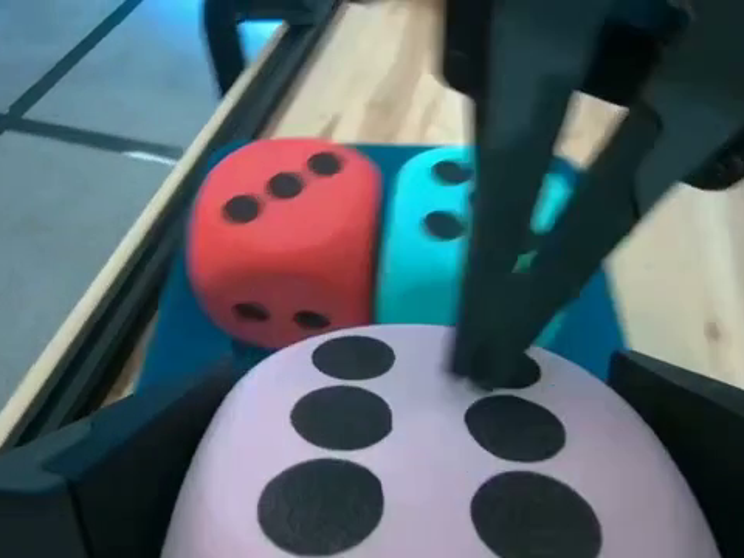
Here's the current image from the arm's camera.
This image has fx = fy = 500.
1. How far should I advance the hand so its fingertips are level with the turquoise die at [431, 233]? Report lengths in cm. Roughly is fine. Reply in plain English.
The fingertips would come level with the turquoise die at [431, 233] after a forward move of 10 cm.
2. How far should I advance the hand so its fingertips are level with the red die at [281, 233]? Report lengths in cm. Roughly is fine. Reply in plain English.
The fingertips would come level with the red die at [281, 233] after a forward move of 10 cm.
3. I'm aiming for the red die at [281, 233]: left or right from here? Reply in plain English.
Relative to the end effector, the red die at [281, 233] falls on the left.
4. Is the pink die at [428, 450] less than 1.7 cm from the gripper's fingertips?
no
